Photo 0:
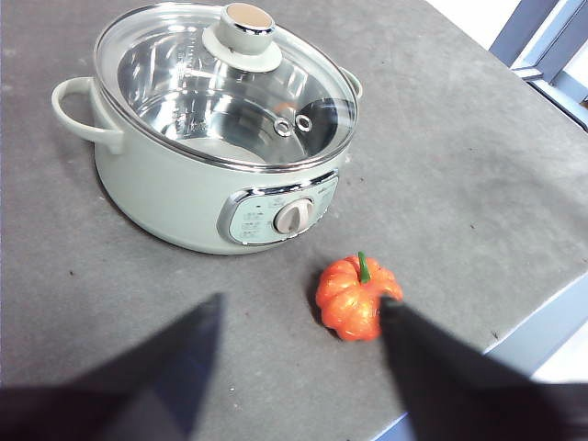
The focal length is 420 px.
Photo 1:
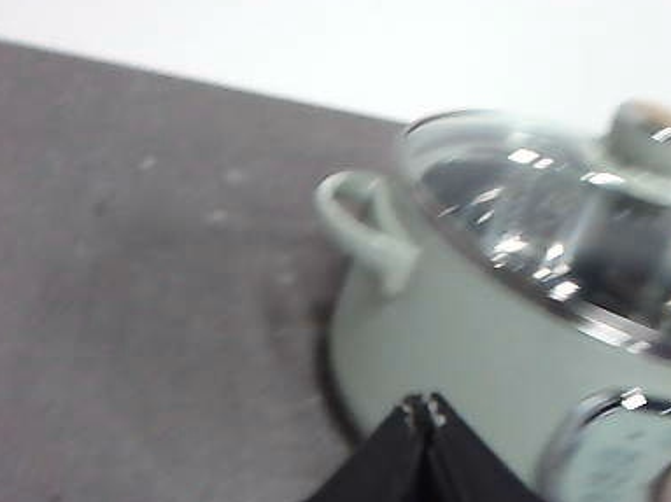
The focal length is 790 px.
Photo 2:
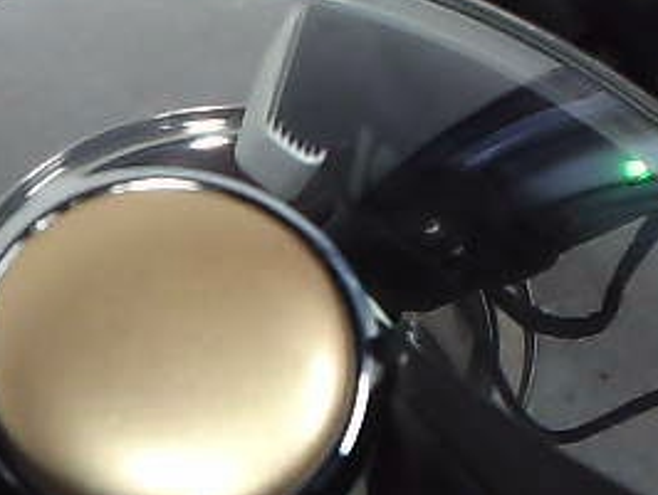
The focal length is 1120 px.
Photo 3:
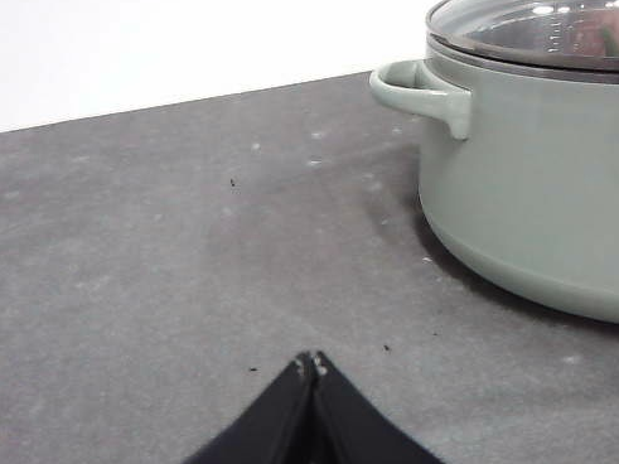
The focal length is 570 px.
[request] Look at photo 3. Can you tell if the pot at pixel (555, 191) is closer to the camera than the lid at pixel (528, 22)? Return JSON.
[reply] {"result": true}
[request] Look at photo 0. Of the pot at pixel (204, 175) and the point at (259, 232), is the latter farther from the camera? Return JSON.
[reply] {"result": true}
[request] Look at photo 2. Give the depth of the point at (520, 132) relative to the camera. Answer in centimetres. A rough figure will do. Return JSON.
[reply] {"result_cm": 20}
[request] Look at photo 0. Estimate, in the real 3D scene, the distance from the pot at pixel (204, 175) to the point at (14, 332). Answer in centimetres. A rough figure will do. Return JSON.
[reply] {"result_cm": 19}
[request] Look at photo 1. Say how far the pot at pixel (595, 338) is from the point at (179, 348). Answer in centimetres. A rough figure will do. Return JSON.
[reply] {"result_cm": 24}
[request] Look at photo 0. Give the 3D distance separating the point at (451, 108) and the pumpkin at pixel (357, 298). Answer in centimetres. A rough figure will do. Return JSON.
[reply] {"result_cm": 52}
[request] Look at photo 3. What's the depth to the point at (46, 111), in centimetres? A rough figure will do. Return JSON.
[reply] {"result_cm": 74}
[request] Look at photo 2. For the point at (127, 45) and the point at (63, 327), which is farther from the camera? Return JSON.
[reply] {"result": "point at (127, 45)"}
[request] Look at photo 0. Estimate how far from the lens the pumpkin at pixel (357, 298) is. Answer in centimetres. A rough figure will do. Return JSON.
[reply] {"result_cm": 38}
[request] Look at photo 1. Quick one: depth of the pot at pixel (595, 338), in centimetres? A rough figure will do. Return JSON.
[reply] {"result_cm": 30}
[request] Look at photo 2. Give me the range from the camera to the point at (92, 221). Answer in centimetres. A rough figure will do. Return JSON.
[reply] {"result_cm": 11}
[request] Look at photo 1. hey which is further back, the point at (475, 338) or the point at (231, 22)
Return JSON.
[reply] {"result": "point at (231, 22)"}
